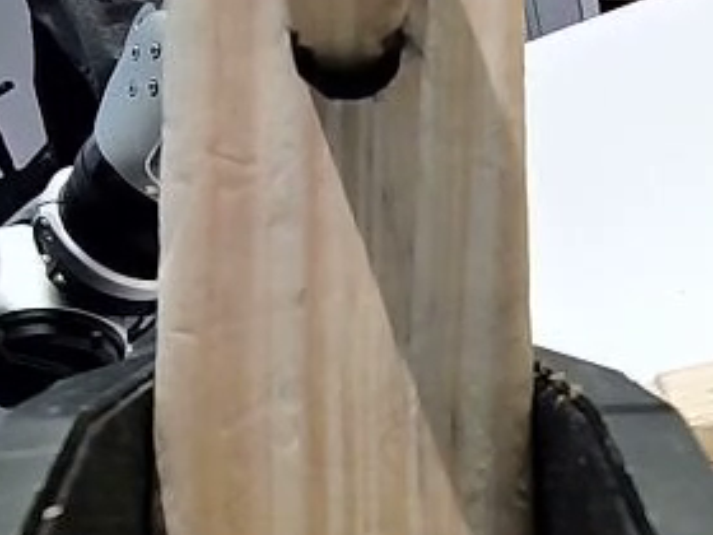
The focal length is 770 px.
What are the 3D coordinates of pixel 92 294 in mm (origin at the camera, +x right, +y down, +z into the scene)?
(-129, 13, 371)

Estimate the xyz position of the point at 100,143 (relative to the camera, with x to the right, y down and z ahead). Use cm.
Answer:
(-11.1, -5.3, 33.4)

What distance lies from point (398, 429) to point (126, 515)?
0.029 meters

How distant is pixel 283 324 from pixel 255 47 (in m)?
0.030

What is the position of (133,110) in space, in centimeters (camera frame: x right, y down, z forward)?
(-9.1, -6.4, 31.7)

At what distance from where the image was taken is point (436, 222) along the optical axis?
0.083 m

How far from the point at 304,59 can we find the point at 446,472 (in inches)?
1.80

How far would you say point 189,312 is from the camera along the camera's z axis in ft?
0.272

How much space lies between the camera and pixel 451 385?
8.2 cm

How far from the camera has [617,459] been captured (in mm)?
68

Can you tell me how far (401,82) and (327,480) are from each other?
0.140 ft

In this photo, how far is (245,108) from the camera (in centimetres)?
8.4

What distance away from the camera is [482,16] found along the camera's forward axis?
0.278 feet

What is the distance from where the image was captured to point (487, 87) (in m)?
0.084

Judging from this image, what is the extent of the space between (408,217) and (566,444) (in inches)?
1.11

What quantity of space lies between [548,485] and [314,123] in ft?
0.148

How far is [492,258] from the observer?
0.083 metres

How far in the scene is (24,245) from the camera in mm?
376
